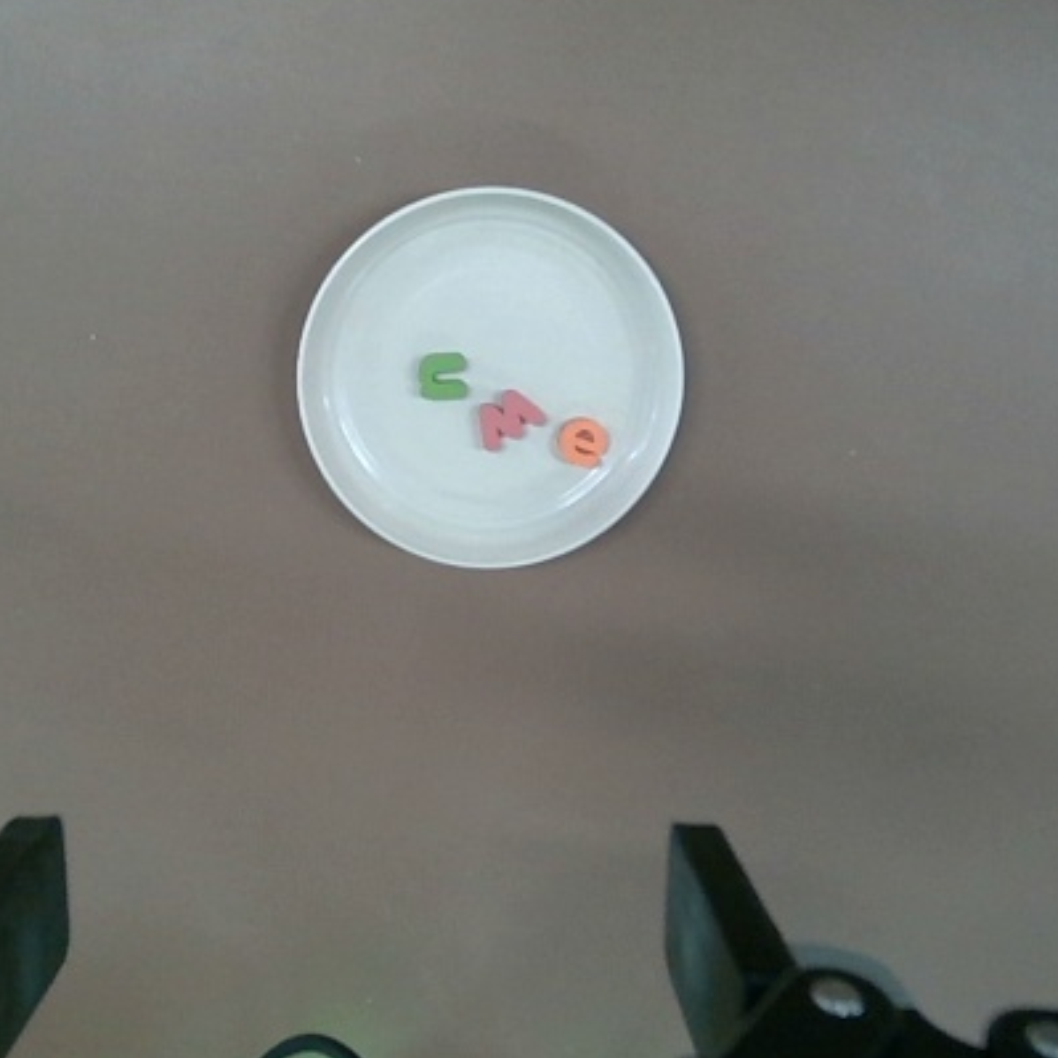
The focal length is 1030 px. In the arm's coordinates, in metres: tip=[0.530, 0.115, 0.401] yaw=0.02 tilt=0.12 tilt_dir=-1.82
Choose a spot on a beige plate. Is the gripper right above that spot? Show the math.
Beige plate: pixel (356, 457)
Spot straight below the gripper: (439, 415)
Gap right in the image: about -0.044 m
Gap up in the image: about -0.021 m
Image right, in the arm's axes = (cos(yaw), sin(yaw)) = (cos(0.02), sin(0.02)) = (1.000, 0.020)
Image up, in the arm's axes = (-sin(yaw), cos(yaw)) = (-0.020, 1.000)
Move = gap right * image right + gap up * image up = -0.044 * (1.000, 0.020) + (-0.021) * (-0.020, 1.000) = (-0.044, -0.022) m
New position = tip + move = (0.530, 0.115) + (-0.044, -0.022) = (0.486, 0.093) m
Length of the move = sqrt((-0.044)^2 + (-0.022)^2) = 0.049 m
Lined up (within 0.02 m)? 0.049 >= 0.02, so no
